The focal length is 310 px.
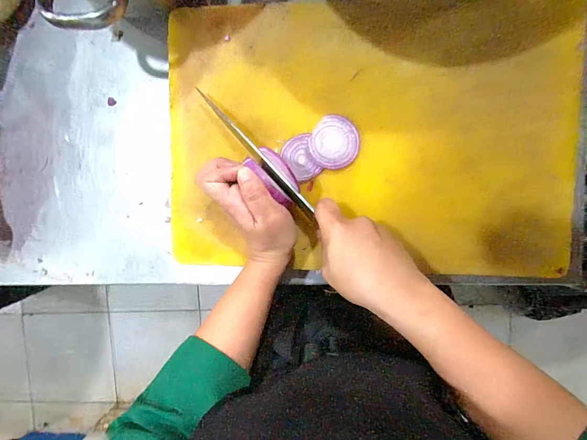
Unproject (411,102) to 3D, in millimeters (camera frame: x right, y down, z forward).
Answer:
(129, -128, 341)

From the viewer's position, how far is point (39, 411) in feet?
4.807

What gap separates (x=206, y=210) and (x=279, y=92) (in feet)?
0.532

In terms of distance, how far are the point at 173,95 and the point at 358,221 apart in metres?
0.262

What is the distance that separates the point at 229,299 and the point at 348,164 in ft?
0.645

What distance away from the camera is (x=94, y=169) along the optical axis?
412mm

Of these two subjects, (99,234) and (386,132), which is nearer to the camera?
(386,132)

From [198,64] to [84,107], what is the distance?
0.176 m

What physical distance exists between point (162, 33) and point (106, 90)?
0.106m

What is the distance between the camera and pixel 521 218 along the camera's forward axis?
1.093 feet

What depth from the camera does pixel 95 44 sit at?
1.314ft

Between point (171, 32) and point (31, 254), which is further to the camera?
point (31, 254)

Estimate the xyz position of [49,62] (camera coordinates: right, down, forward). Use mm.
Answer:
(-323, -208, 411)

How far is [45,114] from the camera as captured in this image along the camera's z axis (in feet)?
1.360

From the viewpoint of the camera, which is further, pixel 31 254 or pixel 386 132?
pixel 31 254

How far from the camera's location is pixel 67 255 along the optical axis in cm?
42.3

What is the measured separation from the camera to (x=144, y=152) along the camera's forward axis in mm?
409

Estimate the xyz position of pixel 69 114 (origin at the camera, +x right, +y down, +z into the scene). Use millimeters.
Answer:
(-296, -139, 411)

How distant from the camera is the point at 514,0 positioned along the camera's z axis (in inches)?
12.67

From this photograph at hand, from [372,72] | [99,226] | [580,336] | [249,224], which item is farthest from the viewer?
[580,336]

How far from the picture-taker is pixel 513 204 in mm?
331

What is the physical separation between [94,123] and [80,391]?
172.0cm

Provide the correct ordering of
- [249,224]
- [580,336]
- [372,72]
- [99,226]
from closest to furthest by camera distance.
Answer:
[249,224], [372,72], [99,226], [580,336]
